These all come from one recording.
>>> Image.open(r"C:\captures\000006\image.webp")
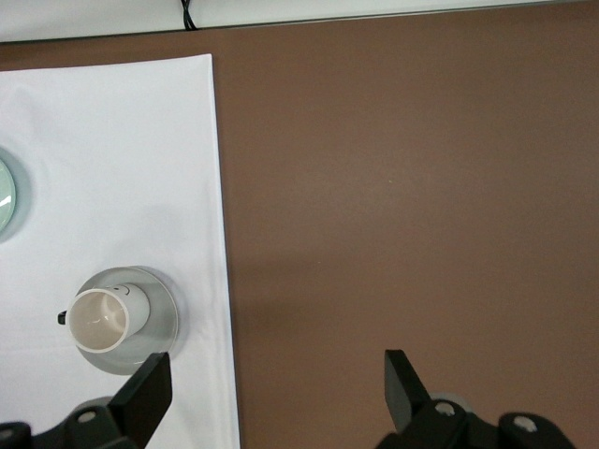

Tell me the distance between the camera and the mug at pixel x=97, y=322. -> 604 mm
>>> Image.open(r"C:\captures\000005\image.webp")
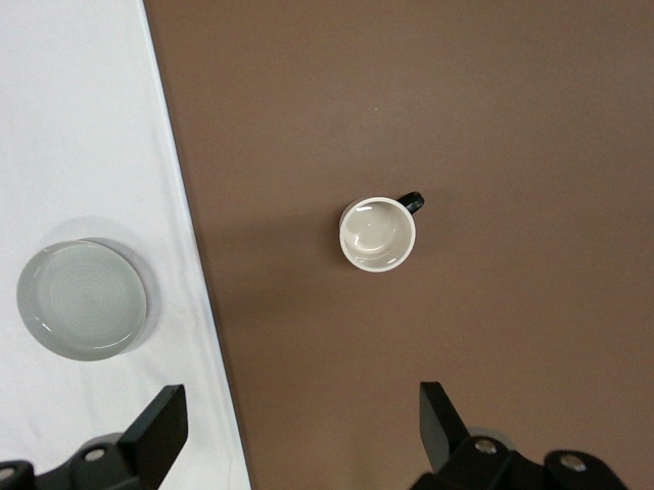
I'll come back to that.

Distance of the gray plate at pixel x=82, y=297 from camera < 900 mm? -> Yes
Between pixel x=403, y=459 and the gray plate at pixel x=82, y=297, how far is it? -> 565 mm
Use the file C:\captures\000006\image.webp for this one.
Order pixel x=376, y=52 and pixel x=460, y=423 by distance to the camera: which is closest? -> Pixel x=460, y=423
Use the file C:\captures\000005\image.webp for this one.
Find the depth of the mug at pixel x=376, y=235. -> 577 mm
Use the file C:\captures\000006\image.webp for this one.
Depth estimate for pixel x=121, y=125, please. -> 608 mm
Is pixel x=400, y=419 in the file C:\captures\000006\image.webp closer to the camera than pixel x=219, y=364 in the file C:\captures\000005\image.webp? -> Yes
